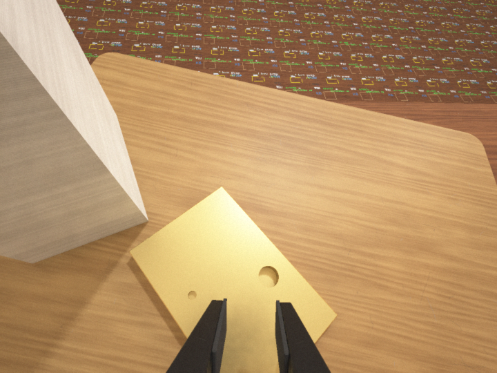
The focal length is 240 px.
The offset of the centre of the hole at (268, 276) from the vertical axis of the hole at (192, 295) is 5cm.
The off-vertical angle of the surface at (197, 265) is 90 degrees.
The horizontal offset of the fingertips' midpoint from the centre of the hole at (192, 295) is 3cm.
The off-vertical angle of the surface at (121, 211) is 0 degrees.
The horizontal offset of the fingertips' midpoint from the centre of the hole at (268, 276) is 3cm.
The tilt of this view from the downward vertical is 28 degrees.
